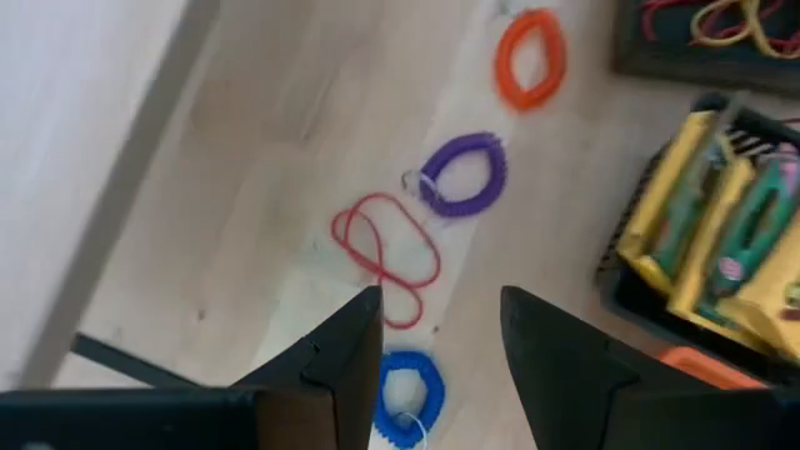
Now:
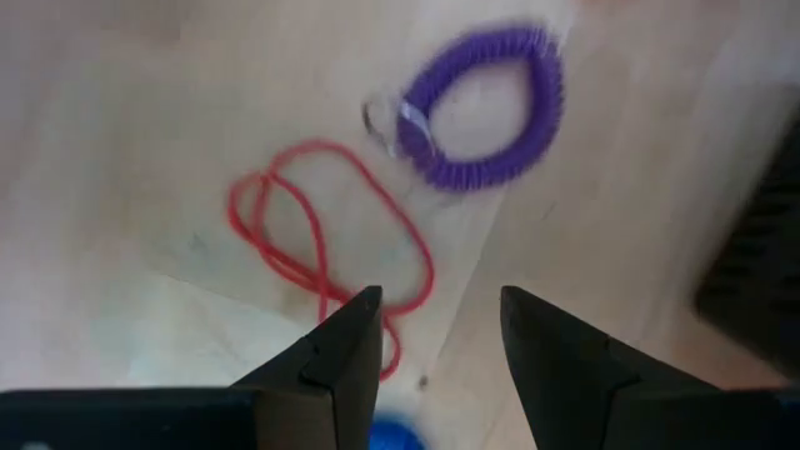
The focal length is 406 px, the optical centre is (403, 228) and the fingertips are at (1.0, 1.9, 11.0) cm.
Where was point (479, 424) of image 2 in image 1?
[472, 355]
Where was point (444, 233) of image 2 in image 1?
[446, 240]
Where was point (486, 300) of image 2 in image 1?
[473, 278]
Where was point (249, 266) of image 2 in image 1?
[341, 260]
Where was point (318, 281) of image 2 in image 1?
[377, 269]
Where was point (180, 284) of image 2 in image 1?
[303, 272]
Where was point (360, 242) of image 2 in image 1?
[400, 247]
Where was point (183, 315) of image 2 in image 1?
[302, 289]
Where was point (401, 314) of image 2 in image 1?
[423, 287]
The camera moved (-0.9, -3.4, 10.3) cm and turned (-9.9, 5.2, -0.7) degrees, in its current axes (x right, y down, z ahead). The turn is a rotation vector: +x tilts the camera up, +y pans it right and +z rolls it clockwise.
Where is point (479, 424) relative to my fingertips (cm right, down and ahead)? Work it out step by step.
Match in image 1: (472, 355)
Lens distortion: small
Without the rotation = (472, 355) rotated by (9.9, -5.2, 0.7) degrees = (432, 281)
Disparity in y = 281 - 424 = -143 px
Pixels from centre = 281 - 228 = 53 px
Depth = (focal length * move down - pixels from centre * move ahead) / disparity = (406 * (-3.4) - 53 * 10.3) / (-143) = (-1380.4 - 545.9) / (-143) = -1926.3 / (-143) = 13.5 cm
Right of the camera = (x - centre x) * depth / focal length = (479 - 403) * 13.5 / 406 = 2.5 cm
Down from the camera = (y - centre y) * depth / focal length = (424 - 228) * 13.5 / 406 = 6.5 cm
Offset = (right, down, depth) - fingertips = (2.5, 6.5, 13.5) - (1.0, 1.9, 11.0) = (1.5, 4.6, 2.5) cm
Would the fingertips close on that exact spot? no
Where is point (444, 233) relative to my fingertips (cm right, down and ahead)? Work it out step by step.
Match in image 1: (446, 240)
Lens distortion: small
Without the rotation = (446, 240) rotated by (9.9, -5.2, 0.7) degrees = (409, 170)
Disparity in y = 170 - 233 = -63 px
Pixels from centre = 170 - 228 = -58 px
Depth = (focal length * move down - pixels from centre * move ahead) / disparity = (406 * (-3.4) - (-58) * 10.3) / (-63) = (-1380.4 - (-597.4)) / (-63) = -783 / (-63) = 12.4 cm
Right of the camera = (x - centre x) * depth / focal length = (444 - 403) * 12.4 / 406 = 1.3 cm
Down from the camera = (y - centre y) * depth / focal length = (233 - 228) * 12.4 / 406 = 0.2 cm
Offset = (right, down, depth) - fingertips = (1.3, 0.2, 12.4) - (1.0, 1.9, 11.0) = (0.3, -1.7, 1.4) cm
Would the fingertips close on that exact spot? no
